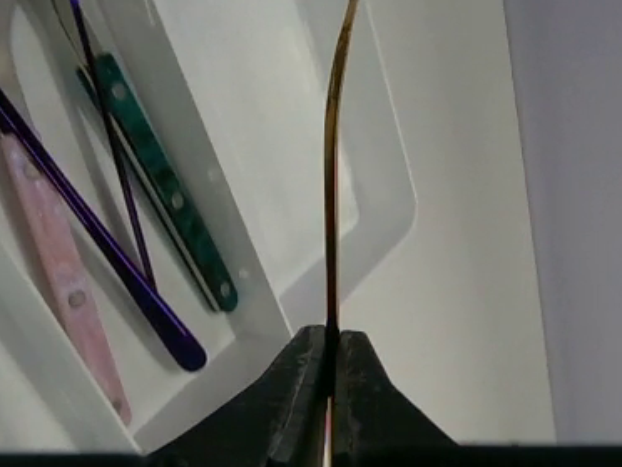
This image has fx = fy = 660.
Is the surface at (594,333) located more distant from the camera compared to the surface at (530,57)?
Yes
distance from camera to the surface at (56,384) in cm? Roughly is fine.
23 centimetres
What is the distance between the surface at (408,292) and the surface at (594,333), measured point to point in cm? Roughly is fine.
28 centimetres
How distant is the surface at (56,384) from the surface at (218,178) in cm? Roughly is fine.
9 centimetres
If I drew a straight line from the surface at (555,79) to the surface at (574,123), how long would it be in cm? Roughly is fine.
4 centimetres
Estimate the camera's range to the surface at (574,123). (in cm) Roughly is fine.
50 centimetres
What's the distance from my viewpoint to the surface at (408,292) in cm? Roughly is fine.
41 centimetres
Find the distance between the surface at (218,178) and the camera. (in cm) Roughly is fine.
25 centimetres
